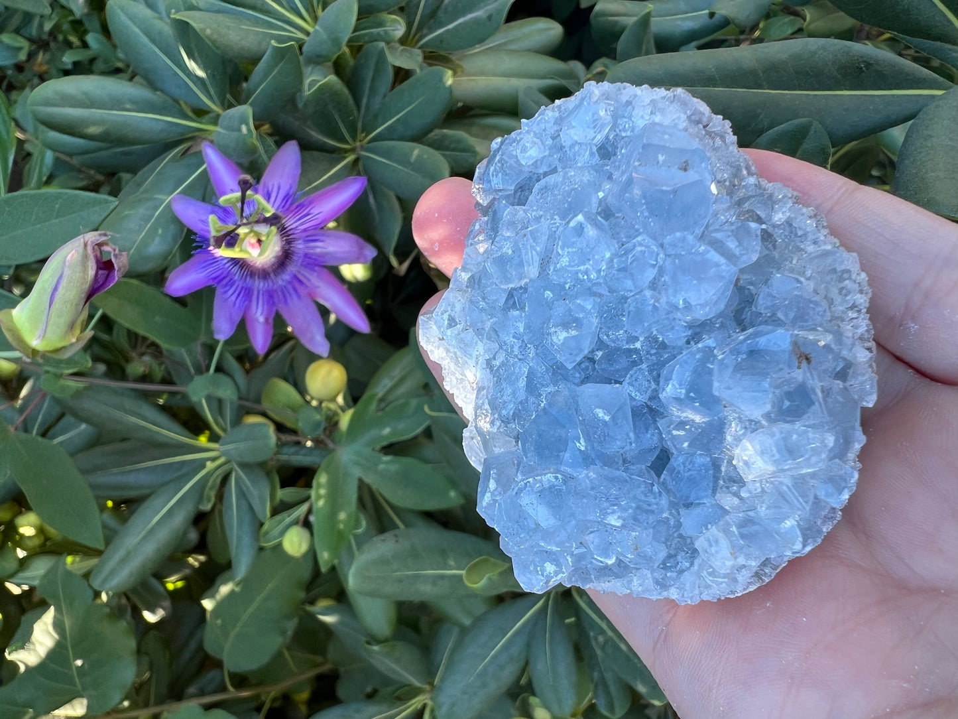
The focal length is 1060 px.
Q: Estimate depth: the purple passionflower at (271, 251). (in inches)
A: 12.2 inches
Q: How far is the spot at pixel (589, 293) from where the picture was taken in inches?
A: 8.9 inches
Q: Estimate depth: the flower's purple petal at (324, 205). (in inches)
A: 11.8 inches
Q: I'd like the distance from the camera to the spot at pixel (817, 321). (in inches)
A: 8.8 inches
